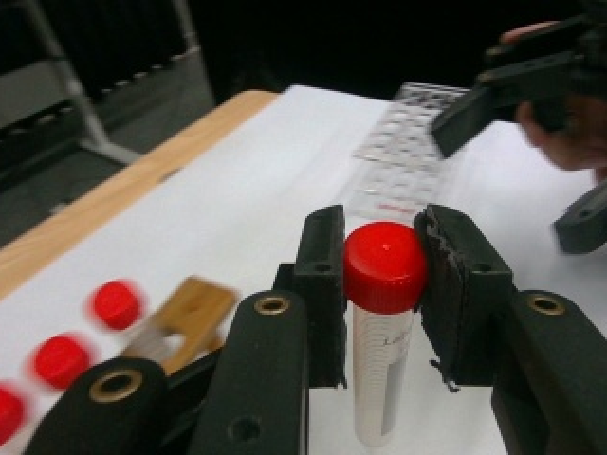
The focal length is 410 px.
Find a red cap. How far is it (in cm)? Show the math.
Position in the image: (386, 260)
Endpoints: (385, 222), (385, 313)
Span in pixels = 313 - 222 = 91 px
Physical span ≈ 2.1 cm
Distance from the camera = focal length * physical span / span in pixels = 410 * 2.1 / 91 = 9.5 cm
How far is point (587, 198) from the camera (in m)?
0.17
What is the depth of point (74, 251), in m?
0.39
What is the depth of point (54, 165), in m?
1.67
